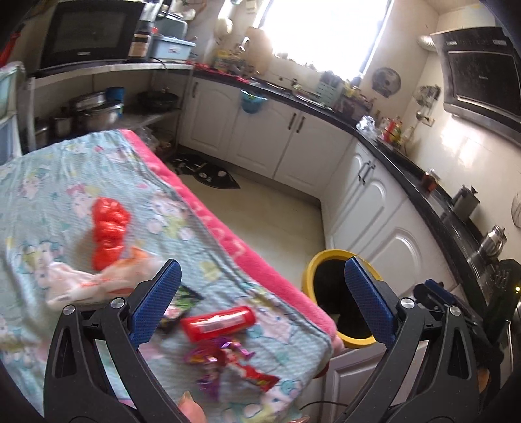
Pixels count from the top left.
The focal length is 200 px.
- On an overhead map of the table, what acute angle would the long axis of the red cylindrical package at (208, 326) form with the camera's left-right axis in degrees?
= 28
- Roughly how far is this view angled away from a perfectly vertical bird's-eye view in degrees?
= 54
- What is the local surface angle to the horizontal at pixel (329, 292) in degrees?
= 79
